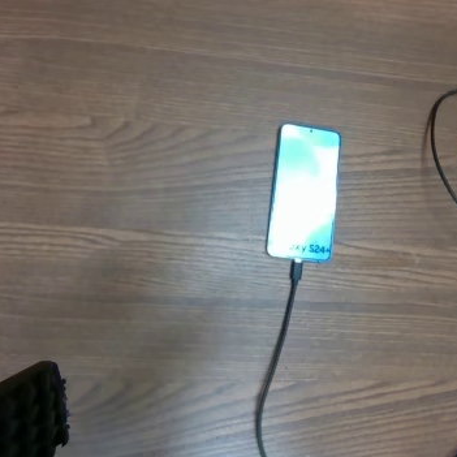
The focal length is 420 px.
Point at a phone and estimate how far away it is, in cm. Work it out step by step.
Position in the image: (304, 199)
Opposite edges: (298, 258), (311, 127)
Apparent span = sqrt((311 - 298)**2 + (258 - 127)**2) = 132 px
Physical span ~ 15.5 cm
Depth = focal length * physical span / apparent span = 420 * 15.5 / 132 = 49.3 cm
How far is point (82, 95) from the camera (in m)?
0.464
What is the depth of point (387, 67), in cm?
54.0
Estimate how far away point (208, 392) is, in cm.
45.8
